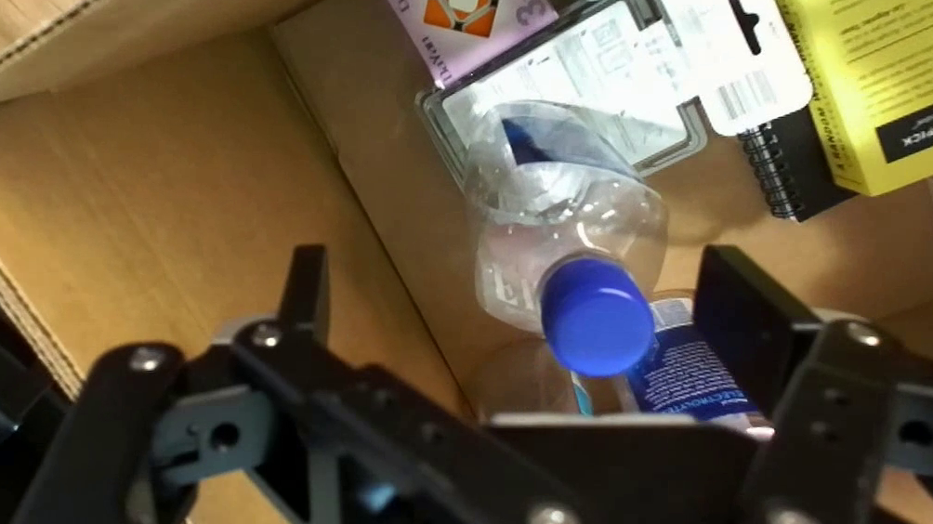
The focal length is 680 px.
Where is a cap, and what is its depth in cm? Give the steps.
Pixel: (597, 320)
Edges: (564, 264), (624, 369)
Apparent span = sqrt((624 - 564)^2 + (369 - 264)^2) = 121 px
True span ≈ 3.4 cm
Distance = focal length * true span / apparent span = 680 * 3.4 / 121 = 19.1 cm
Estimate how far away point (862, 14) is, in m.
0.31
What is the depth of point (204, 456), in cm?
11.4
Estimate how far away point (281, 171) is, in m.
0.32
